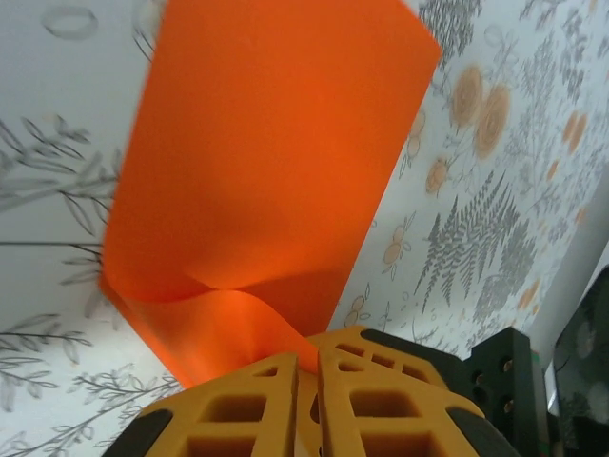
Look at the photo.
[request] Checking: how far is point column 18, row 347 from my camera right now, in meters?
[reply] It's roughly 0.080 meters from the lens.
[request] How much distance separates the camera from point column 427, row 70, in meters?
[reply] It's roughly 0.147 meters from the lens.
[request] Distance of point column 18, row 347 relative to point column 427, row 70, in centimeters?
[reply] Straight line: 15.7 centimeters.
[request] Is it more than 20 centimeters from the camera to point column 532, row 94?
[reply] Yep
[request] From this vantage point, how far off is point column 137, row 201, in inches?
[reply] Roughly 3.4 inches from the viewpoint.
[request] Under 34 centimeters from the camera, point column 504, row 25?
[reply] Yep
